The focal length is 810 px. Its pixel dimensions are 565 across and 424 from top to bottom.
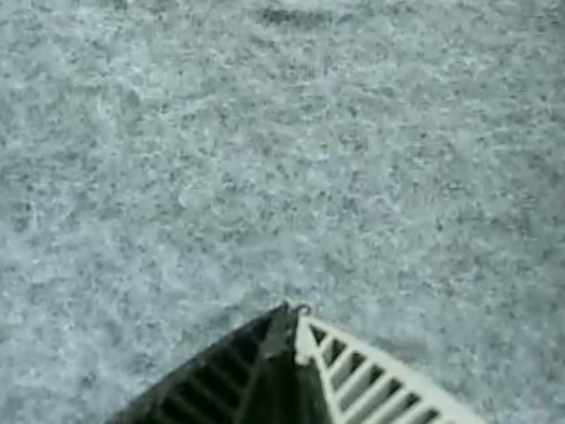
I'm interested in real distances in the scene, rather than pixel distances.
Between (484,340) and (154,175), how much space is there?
7.3cm

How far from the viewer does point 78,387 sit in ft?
0.514

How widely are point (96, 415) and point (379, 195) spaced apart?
0.225ft

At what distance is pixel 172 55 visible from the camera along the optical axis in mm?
175

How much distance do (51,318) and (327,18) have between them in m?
0.083

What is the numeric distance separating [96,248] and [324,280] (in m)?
0.045

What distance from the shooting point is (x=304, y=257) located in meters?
0.160

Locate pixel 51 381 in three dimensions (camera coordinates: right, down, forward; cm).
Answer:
(-4.3, 3.2, 15.8)

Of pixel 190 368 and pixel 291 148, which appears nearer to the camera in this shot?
pixel 190 368

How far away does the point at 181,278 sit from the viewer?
6.34 inches

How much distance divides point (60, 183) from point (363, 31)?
0.070 metres

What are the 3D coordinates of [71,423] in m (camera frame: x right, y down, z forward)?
(-0.039, 0.039, 0.155)

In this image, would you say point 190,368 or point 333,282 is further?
point 333,282

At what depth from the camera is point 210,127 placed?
169 mm

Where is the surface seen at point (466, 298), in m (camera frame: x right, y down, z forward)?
(0.036, 0.017, 0.156)

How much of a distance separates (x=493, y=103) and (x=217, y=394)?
3.58 inches

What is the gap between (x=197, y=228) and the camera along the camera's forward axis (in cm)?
16.4

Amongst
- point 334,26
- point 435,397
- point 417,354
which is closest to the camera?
point 435,397

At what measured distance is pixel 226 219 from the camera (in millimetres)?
164

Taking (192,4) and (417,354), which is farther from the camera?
(192,4)

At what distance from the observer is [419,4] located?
174 millimetres

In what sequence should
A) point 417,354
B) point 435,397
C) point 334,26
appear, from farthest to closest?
point 334,26 → point 417,354 → point 435,397

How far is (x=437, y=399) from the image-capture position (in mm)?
98
